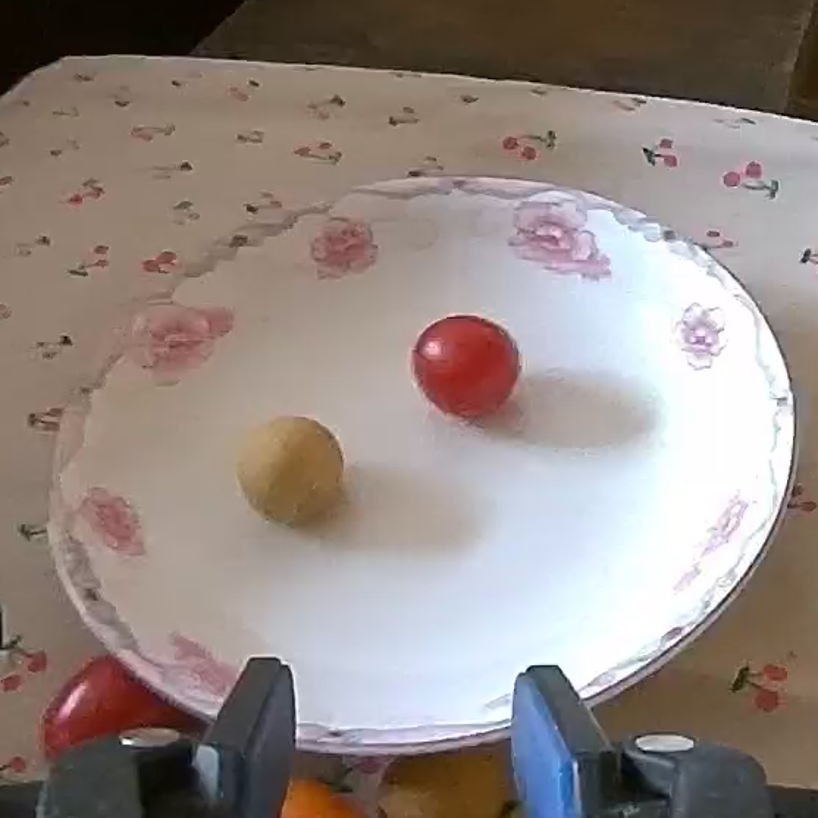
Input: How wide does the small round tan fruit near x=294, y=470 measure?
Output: About 27 mm.
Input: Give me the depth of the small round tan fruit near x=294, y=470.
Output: About 271 mm.
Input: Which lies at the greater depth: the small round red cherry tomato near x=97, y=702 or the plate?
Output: The plate.
